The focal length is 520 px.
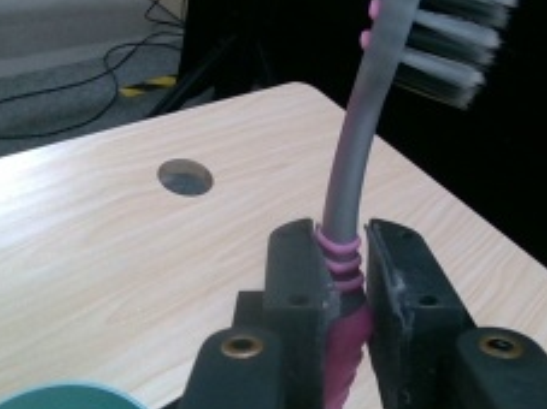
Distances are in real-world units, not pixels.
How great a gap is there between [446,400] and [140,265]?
1.100ft

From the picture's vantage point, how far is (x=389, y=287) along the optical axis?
0.084 meters

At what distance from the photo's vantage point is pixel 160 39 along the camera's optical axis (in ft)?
6.580

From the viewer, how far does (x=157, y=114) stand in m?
1.497

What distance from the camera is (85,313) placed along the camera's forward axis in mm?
346

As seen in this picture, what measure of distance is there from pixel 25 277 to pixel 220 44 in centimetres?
124.5

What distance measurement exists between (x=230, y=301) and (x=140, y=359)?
0.260 ft

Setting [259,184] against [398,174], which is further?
[398,174]

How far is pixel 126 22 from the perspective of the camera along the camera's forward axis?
198.2cm

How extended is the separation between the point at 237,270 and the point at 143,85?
1467 millimetres

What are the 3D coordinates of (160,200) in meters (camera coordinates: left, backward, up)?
(0.094, -0.441, 0.003)

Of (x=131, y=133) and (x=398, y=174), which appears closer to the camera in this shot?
(x=131, y=133)

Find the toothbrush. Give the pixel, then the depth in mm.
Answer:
(355, 172), 90 mm

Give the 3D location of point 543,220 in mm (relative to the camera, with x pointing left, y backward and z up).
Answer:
(-461, -873, -27)

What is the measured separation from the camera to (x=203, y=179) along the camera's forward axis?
48.3 cm

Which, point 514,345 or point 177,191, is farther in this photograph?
point 177,191

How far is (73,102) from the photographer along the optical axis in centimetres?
158.7

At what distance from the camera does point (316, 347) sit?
0.077m
